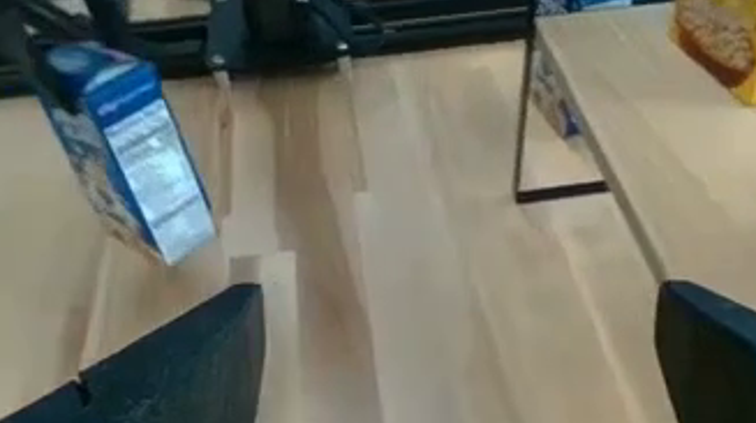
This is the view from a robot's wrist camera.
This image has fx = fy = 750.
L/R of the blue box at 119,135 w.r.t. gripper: Left.
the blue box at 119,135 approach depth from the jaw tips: 279 mm.
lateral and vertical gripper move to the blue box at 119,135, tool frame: Left 157 mm, down 59 mm.
